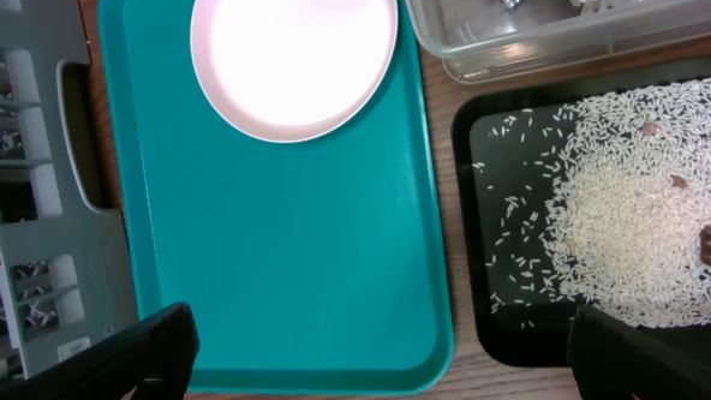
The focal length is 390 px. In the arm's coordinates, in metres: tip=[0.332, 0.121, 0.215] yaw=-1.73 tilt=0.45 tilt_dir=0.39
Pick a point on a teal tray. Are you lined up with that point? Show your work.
Teal tray: pixel (286, 237)
Where the gripper would land: (449, 213)
Error right in the picture ≈ -0.144 m
Error up in the picture ≈ -0.027 m
Picture right, in the arm's axes = (cos(yaw), sin(yaw)) = (cos(-1.73), sin(-1.73)) = (-0.159, -0.987)
Picture up, in the arm's axes = (-sin(yaw), cos(yaw)) = (0.987, -0.159)
Move = error right · picture right + error up · picture up = -0.144 · (-0.159, -0.987) + (-0.027) · (0.987, -0.159) = (-0.004, 0.146) m
New position = tip + move = (0.332, 0.121) + (-0.004, 0.146) = (0.328, 0.267) m
Length of the move = √((-0.004)² + 0.146²) = 0.146 m
Lined up (within 0.02 m)? 0.146 ≥ 0.02, so no
